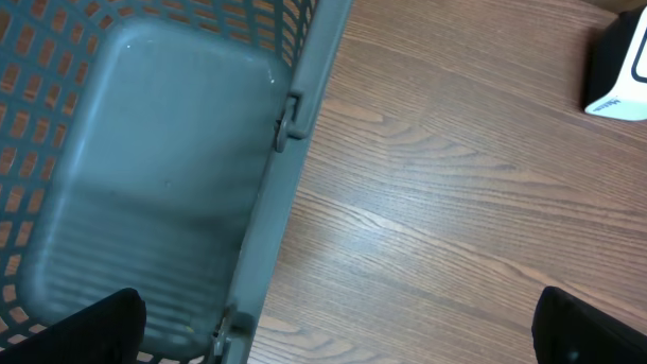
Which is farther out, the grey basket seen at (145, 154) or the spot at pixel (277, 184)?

The grey basket seen at (145, 154).

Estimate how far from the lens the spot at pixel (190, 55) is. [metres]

0.416 metres.

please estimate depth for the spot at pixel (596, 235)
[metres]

0.447 metres.

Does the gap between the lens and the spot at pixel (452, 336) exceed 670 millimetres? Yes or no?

No.

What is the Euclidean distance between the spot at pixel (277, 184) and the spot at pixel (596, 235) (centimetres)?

48.4 centimetres.

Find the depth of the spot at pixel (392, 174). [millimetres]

439 millimetres.

